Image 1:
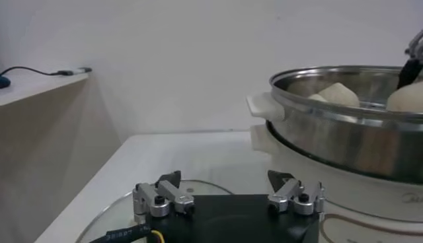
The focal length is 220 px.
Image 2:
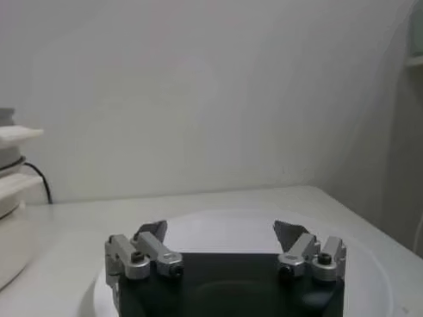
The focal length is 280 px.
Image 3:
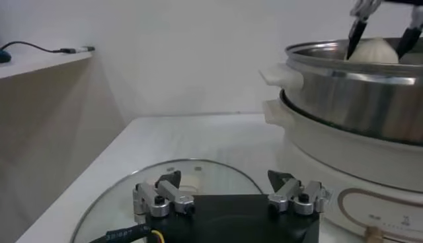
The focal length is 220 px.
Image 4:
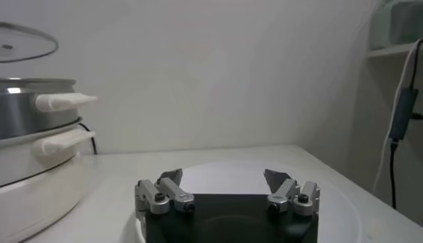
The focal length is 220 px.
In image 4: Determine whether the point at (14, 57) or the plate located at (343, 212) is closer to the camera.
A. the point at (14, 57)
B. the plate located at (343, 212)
B.
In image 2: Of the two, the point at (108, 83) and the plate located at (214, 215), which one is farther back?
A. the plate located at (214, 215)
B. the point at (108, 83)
B.
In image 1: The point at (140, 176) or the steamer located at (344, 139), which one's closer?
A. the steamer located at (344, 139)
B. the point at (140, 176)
A.
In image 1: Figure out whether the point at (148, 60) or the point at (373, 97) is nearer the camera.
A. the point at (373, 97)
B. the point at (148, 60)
A.
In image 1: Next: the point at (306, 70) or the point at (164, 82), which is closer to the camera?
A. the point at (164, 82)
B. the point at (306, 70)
B.
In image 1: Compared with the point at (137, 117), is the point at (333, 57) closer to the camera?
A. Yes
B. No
A.
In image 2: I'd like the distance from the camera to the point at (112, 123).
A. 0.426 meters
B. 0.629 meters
B.
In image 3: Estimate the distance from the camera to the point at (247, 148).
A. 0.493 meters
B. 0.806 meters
A.
